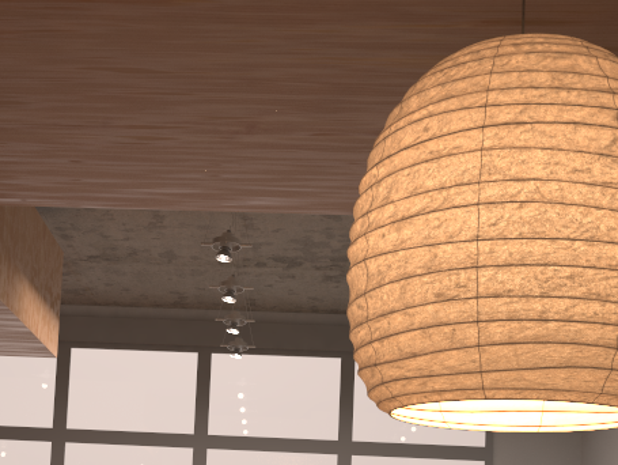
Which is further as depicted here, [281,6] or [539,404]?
[281,6]

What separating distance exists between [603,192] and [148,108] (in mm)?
2153

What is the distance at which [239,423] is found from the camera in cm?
843

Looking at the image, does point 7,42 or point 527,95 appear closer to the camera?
point 527,95

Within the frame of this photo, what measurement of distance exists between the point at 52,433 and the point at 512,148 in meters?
7.44

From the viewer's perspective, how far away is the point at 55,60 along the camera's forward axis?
10.0 ft

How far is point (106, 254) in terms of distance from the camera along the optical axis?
23.7 feet

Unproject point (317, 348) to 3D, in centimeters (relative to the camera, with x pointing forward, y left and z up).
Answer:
(855, -6, -82)

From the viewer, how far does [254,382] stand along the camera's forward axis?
8512 mm

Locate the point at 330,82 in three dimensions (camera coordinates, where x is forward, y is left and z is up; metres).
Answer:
(3.17, -0.05, 0.37)

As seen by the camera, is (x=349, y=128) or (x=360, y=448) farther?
(x=360, y=448)

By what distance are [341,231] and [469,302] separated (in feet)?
17.5

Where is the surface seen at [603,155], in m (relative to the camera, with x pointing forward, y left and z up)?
(1.36, -0.31, 0.08)

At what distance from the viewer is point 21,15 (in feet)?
9.23

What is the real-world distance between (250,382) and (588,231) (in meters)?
7.29

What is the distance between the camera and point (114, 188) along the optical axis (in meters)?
4.02

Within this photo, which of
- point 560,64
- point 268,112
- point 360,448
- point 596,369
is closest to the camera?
point 596,369

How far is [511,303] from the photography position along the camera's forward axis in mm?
1313

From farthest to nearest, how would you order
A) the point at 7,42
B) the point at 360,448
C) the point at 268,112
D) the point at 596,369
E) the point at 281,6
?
the point at 360,448 > the point at 268,112 > the point at 7,42 > the point at 281,6 > the point at 596,369

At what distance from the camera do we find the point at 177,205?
4.19 m

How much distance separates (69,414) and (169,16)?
601cm

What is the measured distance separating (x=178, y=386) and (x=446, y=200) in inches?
287

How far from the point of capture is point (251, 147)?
3629 mm
